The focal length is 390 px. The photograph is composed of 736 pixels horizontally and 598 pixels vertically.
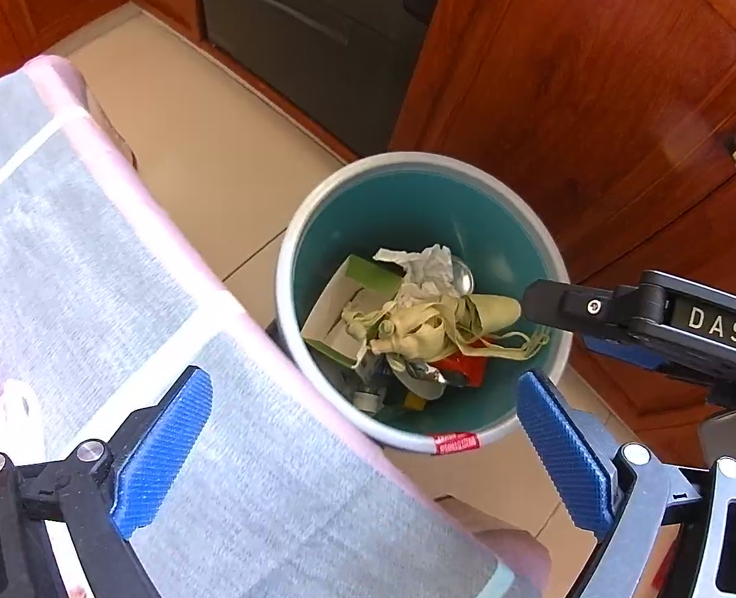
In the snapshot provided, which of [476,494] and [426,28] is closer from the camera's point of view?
[426,28]

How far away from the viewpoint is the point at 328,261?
352mm

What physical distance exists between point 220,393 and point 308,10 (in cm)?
58.3

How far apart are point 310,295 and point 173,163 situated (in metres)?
0.604

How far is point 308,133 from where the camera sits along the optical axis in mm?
739

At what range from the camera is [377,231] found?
0.366m

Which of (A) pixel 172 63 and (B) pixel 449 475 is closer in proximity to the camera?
(B) pixel 449 475

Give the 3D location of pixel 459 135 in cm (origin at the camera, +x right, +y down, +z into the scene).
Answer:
(12.6, -22.0, 48.4)

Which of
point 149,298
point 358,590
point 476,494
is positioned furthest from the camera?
point 476,494

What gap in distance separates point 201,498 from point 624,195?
0.474 metres

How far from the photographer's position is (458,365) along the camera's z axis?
1.110ft

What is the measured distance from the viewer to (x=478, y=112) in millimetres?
434

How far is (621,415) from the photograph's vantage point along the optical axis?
630 millimetres

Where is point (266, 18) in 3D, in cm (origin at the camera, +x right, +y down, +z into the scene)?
(-18.7, -50.9, 55.6)

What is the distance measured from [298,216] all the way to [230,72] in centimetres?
76.6

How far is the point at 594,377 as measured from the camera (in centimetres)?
62.8

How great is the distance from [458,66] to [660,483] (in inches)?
18.33

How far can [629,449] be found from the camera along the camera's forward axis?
0.223 feet

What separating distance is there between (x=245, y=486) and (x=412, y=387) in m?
0.257

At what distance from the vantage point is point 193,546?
14.3 cm

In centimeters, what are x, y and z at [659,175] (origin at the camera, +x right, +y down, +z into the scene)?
(31.2, -12.3, 31.2)

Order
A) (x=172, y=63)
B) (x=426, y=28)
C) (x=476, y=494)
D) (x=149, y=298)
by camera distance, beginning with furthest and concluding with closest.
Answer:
(x=172, y=63) → (x=476, y=494) → (x=426, y=28) → (x=149, y=298)
